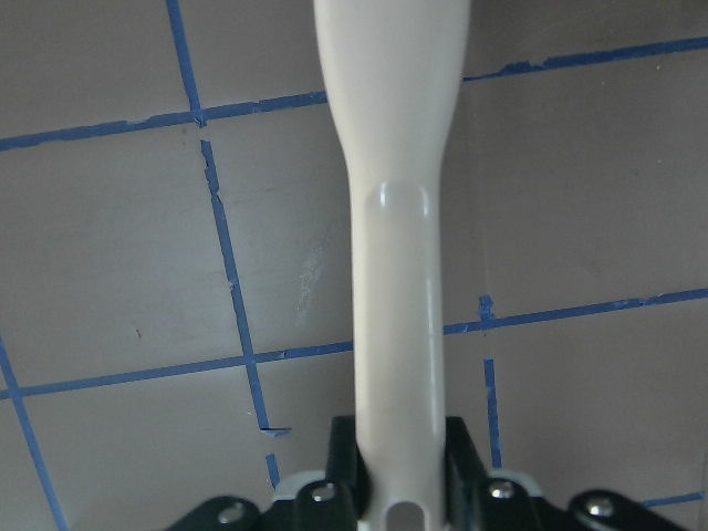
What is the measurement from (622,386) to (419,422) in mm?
491

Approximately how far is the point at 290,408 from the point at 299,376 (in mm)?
38

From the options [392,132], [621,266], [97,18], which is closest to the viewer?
[392,132]

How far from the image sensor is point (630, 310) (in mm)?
518

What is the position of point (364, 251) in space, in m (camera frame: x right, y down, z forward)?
(0.002, -0.004, 0.138)

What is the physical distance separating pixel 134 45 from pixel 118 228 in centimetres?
16.1

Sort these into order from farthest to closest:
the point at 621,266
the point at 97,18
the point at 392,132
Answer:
the point at 621,266 > the point at 97,18 > the point at 392,132

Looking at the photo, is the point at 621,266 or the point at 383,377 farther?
the point at 621,266

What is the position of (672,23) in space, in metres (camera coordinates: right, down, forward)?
(0.276, -0.214, 0.447)

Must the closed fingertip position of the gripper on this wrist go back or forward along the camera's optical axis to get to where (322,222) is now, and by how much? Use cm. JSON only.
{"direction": "forward", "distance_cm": 32.4}

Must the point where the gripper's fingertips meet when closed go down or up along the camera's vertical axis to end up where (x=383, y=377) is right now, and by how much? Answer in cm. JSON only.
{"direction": "up", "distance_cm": 2.8}

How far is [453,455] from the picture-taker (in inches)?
5.33

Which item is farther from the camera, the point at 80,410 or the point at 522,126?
the point at 80,410

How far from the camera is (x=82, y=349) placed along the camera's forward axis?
1.664ft

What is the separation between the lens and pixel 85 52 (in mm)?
438

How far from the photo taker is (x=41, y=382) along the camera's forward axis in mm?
515

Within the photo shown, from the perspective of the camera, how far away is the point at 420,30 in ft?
0.427

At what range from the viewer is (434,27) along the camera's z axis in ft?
0.429

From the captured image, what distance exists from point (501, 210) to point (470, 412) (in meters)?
0.215

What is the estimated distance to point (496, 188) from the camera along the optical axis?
0.480 metres

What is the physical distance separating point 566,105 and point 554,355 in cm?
24.6

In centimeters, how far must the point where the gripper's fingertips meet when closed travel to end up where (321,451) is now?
41.6

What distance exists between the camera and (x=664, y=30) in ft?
1.473

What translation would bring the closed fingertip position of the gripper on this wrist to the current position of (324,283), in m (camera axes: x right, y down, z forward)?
(-0.044, -0.042, 0.339)

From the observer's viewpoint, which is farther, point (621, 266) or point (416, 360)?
point (621, 266)

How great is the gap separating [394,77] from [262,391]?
445mm

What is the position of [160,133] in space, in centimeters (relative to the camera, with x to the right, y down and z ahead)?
(-17.5, -12.0, 45.7)
